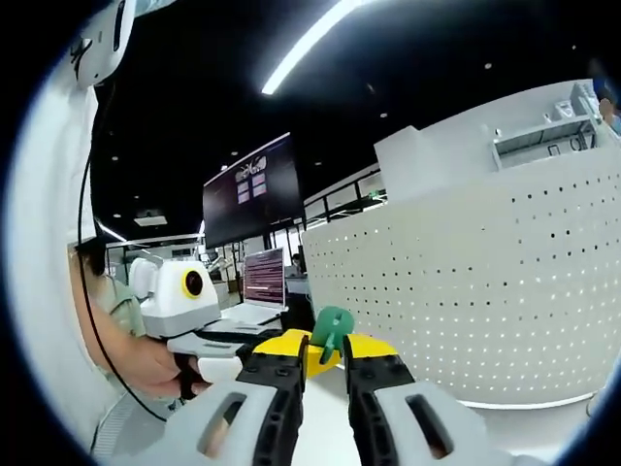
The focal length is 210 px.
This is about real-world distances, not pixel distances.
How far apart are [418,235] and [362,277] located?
14.4 cm

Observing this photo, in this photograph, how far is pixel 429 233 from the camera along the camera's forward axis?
0.272 metres

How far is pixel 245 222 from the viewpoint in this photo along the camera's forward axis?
2.578 feet

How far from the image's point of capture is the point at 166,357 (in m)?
0.111

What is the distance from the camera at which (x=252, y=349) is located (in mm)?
122

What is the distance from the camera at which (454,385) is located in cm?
22.7

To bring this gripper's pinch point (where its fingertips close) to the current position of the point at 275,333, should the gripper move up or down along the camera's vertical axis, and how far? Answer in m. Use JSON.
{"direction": "down", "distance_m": 0.021}

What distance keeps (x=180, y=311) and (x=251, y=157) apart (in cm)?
77.5

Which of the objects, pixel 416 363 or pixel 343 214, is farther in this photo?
pixel 343 214

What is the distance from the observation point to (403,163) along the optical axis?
265.0 centimetres

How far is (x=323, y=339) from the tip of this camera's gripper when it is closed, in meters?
0.016

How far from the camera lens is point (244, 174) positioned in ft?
2.595

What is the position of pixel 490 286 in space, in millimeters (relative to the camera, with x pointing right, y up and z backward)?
(223, -64, -200)

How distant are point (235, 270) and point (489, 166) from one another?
5.066 metres

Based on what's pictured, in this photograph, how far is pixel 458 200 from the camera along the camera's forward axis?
0.230m

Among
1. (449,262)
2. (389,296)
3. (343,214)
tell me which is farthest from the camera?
(343,214)

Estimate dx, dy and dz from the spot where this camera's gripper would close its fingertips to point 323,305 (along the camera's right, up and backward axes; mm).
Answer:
(-8, -110, -366)

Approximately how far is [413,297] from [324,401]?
28.6 cm

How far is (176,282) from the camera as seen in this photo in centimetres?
13.5

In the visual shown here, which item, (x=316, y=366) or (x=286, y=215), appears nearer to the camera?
(x=316, y=366)

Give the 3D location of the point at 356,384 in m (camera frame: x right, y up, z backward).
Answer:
(0.013, -0.055, -0.062)

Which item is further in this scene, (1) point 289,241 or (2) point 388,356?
(1) point 289,241

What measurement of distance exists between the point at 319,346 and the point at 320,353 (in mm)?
10

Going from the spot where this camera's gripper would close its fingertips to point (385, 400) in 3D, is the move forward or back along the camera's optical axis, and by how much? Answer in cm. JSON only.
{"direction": "back", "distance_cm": 7.7}

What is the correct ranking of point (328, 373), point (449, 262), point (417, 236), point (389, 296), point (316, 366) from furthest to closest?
1. point (328, 373)
2. point (389, 296)
3. point (417, 236)
4. point (449, 262)
5. point (316, 366)

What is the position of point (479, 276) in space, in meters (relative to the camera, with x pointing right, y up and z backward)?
(0.211, -0.050, -0.213)

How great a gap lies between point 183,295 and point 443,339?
0.347 m
